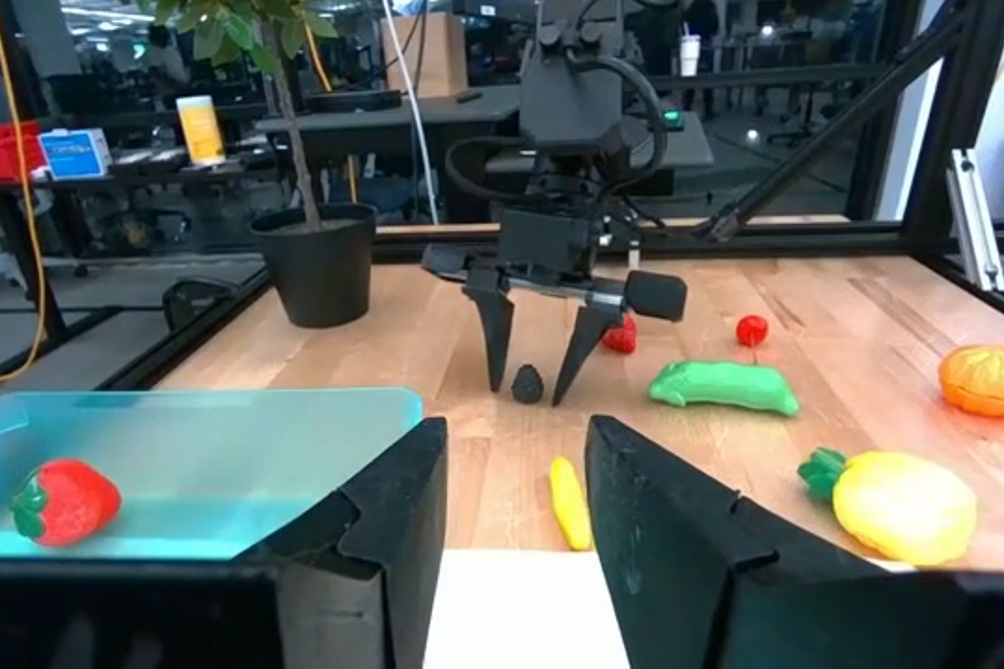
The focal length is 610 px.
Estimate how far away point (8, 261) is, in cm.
349.0
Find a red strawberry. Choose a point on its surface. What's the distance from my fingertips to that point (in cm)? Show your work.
Where the fingertips would meet: at (521, 445), depth ~ 11.0 cm
Red strawberry: at (64, 504), depth ~ 30.9 cm
Ahead = object depth - fingertip depth = 30.9 - 11.0 = 19.9 cm
Right of the fingertips ~ -21.8 cm
Down from the fingertips ~ 6.6 cm
Distance = sqrt(ahead**2 + right**2 + down**2) = sqrt(19.9**2 + (-21.8)**2 + 6.6**2) = 30.2 cm
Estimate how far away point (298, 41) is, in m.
0.534
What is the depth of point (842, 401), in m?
0.416
